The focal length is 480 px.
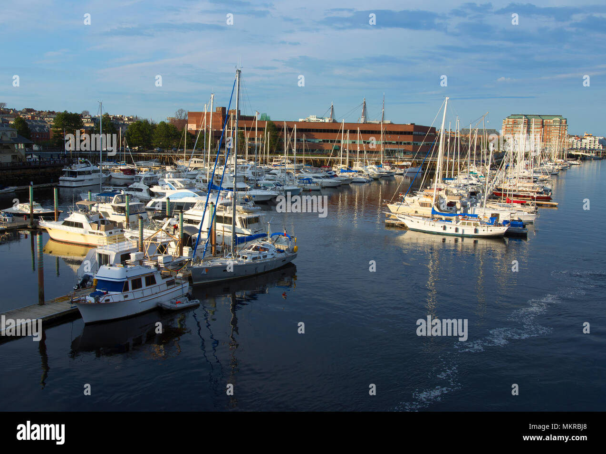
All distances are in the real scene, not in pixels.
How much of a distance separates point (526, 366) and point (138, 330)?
60.1 feet

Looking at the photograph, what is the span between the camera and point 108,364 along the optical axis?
809 inches

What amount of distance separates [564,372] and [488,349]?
10.6 ft

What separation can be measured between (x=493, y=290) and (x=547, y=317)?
16.0ft

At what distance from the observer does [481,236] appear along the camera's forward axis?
160ft

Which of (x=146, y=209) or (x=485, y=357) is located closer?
(x=485, y=357)

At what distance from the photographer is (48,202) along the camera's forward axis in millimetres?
64479

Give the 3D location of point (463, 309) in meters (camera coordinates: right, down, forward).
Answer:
(9.35, 4.83, 28.05)

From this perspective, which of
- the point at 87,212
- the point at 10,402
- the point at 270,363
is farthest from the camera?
the point at 87,212

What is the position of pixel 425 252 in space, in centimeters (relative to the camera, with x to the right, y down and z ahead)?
(1075, 224, 4240)

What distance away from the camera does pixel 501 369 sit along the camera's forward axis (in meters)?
21.0

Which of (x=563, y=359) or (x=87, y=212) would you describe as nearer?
(x=563, y=359)

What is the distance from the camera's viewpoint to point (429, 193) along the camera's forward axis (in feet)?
198

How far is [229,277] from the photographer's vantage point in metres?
31.9

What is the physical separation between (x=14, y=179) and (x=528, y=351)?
77356 millimetres

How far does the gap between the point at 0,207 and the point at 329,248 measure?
41.2m

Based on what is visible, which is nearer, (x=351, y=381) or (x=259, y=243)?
(x=351, y=381)

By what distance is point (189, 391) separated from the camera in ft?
61.4

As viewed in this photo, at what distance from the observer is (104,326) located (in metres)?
24.2

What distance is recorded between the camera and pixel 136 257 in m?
27.1

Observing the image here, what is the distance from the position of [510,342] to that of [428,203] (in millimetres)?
34125

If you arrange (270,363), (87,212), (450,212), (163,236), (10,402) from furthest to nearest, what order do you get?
(450,212) > (87,212) > (163,236) > (270,363) > (10,402)

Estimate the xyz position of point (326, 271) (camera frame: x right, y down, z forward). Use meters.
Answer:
(1.71, 3.27, 35.38)
